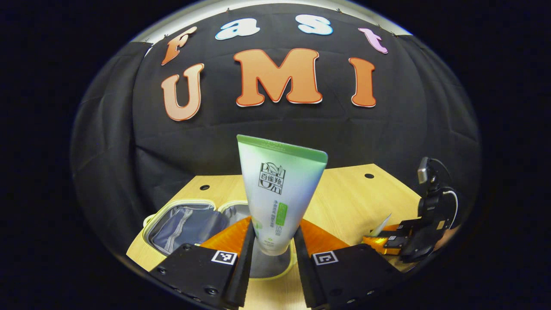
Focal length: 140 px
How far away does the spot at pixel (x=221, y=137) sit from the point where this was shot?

64.1 cm

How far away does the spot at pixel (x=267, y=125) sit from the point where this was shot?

62.4 cm

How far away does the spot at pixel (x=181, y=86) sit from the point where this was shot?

50.5 cm

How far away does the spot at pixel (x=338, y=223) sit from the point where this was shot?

37.0 cm

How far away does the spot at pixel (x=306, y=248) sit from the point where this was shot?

7.7 cm

